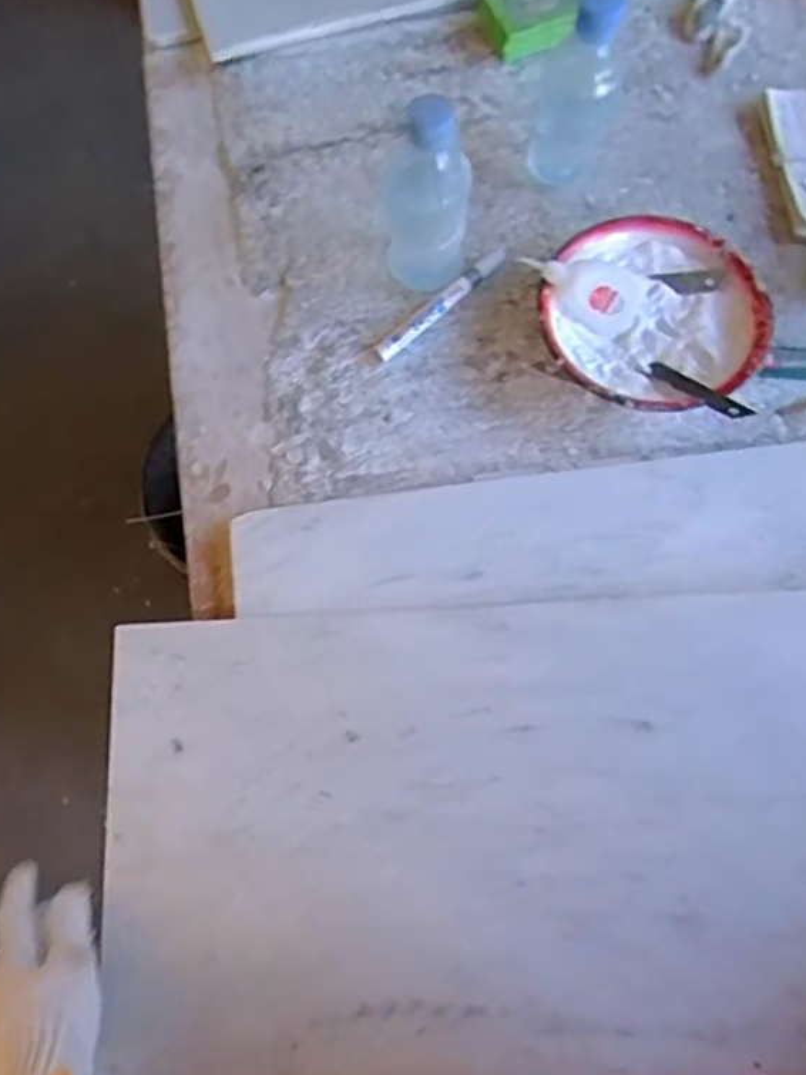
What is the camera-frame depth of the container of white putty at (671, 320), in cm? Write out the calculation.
Edges: (538, 313), (773, 313)
Actual span parallel to the image plane ≈ 18.7 cm
Apparent span = 773 - 538 = 235 px
Focal length ≈ 810 px
Distance = focal length × actual span / apparent span = 810 × 18.7 / 235 = 64.5 cm
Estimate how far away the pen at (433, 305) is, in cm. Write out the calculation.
Edges: (378, 357), (505, 249)
Actual span parallel to the image plane ≈ 14.0 cm
Apparent span = √((505 - 378)² + (357 - 249)²) = 167 px
Distance = focal length × actual span / apparent span = 810 × 14.0 / 167 = 67.9 cm
